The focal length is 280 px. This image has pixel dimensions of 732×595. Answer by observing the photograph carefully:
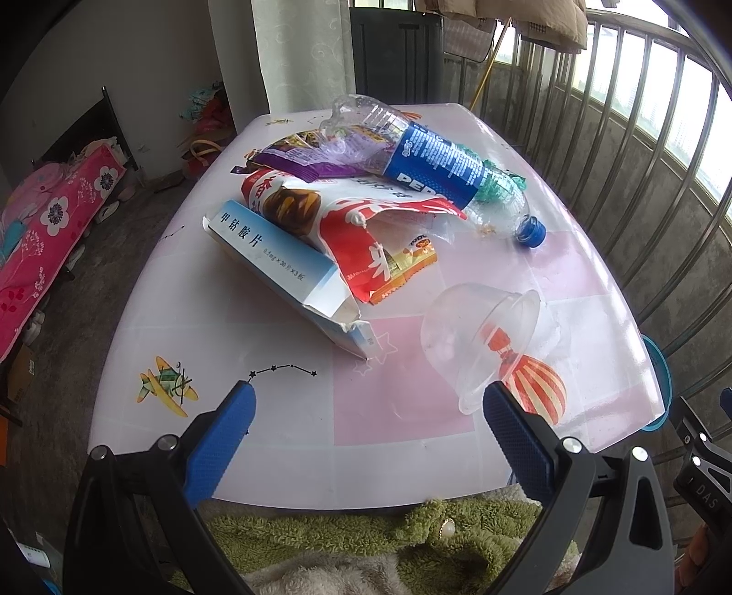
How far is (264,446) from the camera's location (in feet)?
0.554

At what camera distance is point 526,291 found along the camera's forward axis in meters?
0.231

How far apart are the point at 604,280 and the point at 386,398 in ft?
0.899

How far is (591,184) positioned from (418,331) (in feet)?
3.806

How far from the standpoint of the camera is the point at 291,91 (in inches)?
27.84

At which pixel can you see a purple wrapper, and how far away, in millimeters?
[293, 165], 206 millimeters

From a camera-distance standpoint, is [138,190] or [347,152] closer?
[347,152]

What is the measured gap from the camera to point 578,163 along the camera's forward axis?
2.688ft

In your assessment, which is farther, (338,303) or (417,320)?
(417,320)

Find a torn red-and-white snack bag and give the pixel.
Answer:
(366, 229)

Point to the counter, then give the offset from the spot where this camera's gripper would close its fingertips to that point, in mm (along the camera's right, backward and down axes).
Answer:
(284, 440), offset (-56, -41, 55)

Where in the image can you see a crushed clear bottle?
(439, 165)

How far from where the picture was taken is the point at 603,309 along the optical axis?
21.0 centimetres

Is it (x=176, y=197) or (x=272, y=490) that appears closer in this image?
(x=272, y=490)

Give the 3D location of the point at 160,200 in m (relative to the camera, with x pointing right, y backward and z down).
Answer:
(-1.294, -1.329, -0.680)

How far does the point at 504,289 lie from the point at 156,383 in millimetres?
323

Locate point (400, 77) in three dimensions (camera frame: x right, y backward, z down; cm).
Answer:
(12.5, -77.3, -84.8)

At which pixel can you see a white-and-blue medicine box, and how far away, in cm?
(279, 256), 16.7 cm

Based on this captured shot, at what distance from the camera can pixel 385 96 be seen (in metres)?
0.842

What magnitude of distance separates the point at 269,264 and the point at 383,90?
3.382ft

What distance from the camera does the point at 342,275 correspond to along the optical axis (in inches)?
6.95

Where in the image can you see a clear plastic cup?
(476, 339)

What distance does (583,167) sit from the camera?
31.28 inches
